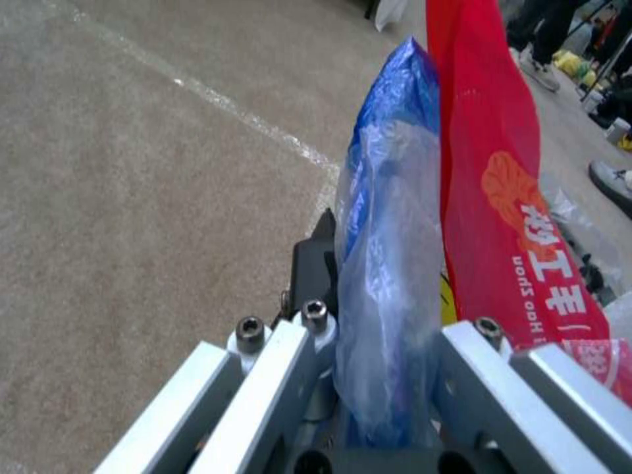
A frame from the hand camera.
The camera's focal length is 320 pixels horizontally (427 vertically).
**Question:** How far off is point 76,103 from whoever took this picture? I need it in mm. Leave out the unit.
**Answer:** 567

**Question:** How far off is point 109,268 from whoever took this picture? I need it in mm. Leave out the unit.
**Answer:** 425

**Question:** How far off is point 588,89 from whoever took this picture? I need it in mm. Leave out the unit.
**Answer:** 2382

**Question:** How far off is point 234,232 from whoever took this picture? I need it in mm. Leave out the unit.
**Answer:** 530

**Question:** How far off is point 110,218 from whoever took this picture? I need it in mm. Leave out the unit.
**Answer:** 466

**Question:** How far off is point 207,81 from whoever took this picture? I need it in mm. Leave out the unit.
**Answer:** 747

